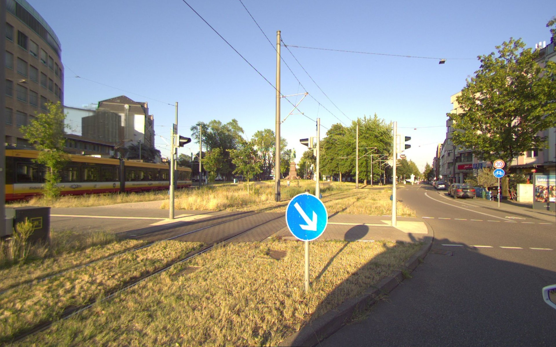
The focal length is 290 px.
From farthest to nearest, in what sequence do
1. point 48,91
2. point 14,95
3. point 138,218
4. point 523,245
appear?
point 48,91
point 14,95
point 138,218
point 523,245

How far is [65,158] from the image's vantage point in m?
17.1

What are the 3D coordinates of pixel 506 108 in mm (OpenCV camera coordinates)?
(21259, -6061, 26732)

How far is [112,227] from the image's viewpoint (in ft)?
26.0

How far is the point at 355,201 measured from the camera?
1773cm

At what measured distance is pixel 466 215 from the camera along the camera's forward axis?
1317cm

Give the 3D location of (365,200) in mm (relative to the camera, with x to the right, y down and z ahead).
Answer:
(5573, 1553, 18728)

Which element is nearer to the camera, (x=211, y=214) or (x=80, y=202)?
(x=211, y=214)

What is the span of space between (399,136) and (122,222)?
955cm

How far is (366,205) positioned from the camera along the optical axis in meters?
15.7

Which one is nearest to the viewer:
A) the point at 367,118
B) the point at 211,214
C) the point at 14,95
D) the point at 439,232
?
the point at 439,232

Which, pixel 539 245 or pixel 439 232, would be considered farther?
pixel 439 232

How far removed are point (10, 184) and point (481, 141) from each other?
122 feet

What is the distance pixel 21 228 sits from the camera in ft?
16.3

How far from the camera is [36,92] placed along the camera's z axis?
142 feet

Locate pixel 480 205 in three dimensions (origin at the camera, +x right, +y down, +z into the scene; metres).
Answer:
(13.75, 1.97, 19.59)

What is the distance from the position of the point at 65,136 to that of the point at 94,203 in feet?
19.6

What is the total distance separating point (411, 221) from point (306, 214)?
324 inches

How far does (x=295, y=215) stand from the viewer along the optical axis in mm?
3802

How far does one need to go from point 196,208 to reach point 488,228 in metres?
11.2

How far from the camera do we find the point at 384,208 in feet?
45.7

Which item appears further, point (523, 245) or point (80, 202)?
point (80, 202)

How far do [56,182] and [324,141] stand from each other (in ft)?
217
